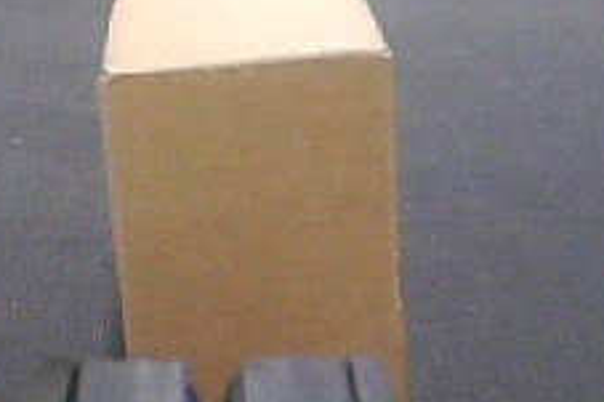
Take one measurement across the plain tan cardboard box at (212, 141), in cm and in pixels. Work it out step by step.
True size ≈ 5.4 cm
Opposite edges: (104, 150), (396, 128)
Size in the image = √((396 - 104)² + (150 - 128)²) = 293 px
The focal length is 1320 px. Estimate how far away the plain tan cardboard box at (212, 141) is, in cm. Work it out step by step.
Distance = focal length × true size / size in the image = 1320 × 5.4 / 293 = 24.3 cm
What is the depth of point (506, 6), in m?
0.793
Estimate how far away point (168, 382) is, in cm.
10.3
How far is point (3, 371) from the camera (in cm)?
42.7
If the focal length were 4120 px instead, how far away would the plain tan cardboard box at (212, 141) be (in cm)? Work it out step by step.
Distance = focal length × true size / size in the image = 4120 × 5.4 / 293 = 75.9 cm
